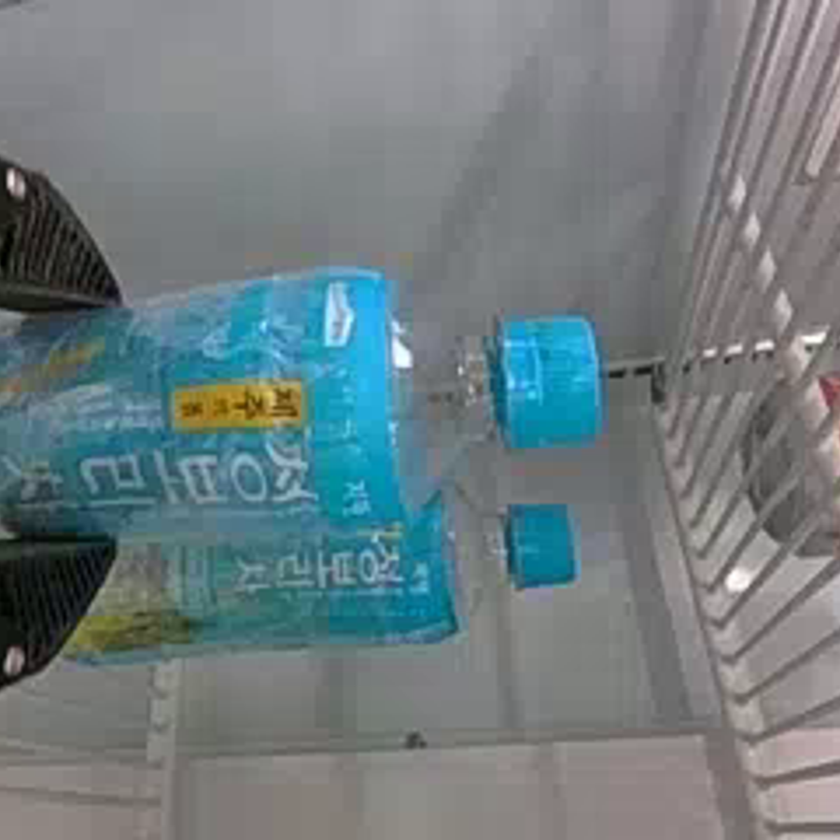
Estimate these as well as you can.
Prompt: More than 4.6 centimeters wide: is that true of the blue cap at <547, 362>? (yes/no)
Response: No

